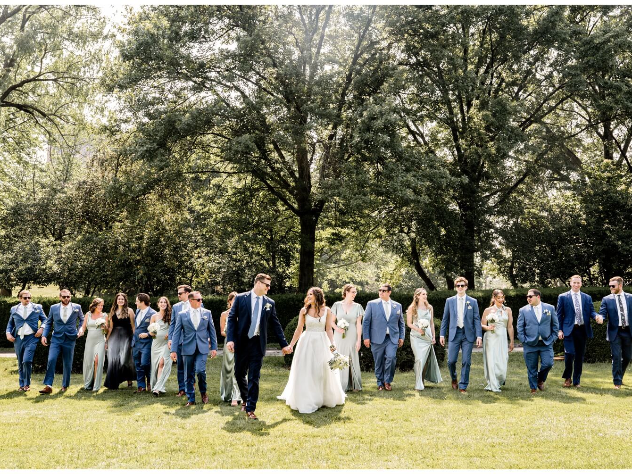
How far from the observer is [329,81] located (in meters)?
20.6

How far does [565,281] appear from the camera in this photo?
25.7m

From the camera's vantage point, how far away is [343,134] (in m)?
20.8

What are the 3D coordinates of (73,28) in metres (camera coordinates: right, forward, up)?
(-9.41, 22.19, 8.10)

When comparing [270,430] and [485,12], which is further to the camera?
[485,12]

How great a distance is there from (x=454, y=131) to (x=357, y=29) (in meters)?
6.14

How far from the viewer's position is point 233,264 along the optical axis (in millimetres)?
24651

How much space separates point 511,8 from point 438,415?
1874 cm

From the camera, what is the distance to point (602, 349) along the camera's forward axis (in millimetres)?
15106

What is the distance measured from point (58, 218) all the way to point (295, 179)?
51.4ft

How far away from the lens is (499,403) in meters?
9.30

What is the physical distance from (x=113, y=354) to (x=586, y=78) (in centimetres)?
2013

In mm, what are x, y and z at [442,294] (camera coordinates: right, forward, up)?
(4739, 21383, -2135)

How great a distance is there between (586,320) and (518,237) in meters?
14.3

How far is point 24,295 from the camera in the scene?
1130 centimetres

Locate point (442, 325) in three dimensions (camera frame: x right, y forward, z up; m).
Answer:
(2.44, 11.03, -1.71)

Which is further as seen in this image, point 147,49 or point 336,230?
point 336,230

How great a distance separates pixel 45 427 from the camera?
778 cm

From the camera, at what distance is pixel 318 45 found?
73.5 feet

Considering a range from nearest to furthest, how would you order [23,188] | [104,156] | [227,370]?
1. [227,370]
2. [104,156]
3. [23,188]

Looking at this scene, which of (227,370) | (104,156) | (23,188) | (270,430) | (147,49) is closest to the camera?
(270,430)

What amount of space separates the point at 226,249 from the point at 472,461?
17821mm
